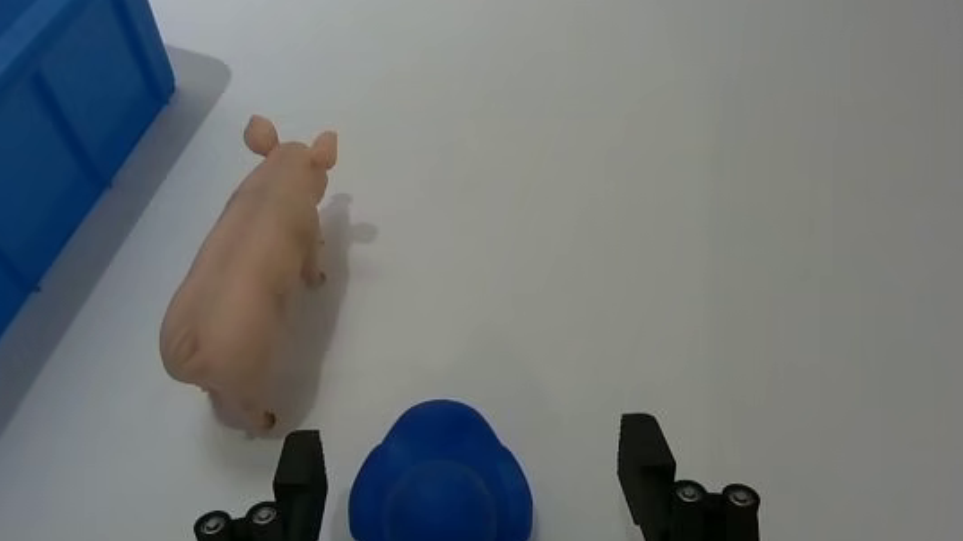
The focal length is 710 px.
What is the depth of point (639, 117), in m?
0.29
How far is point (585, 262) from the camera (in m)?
0.25
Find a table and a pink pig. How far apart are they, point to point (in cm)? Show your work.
Table: pixel (739, 158), depth ~ 27.9 cm
Pink pig: pixel (246, 307), depth ~ 18.2 cm
Difference across the image ~ 17.5 cm
Depth difference = 27.9 - 18.2 = 9.7 cm
Straight-line distance = sqrt(difference across the image**2 + depth difference**2) = sqrt(17.5**2 + 9.7**2) = 20.0 cm
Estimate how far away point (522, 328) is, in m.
0.23
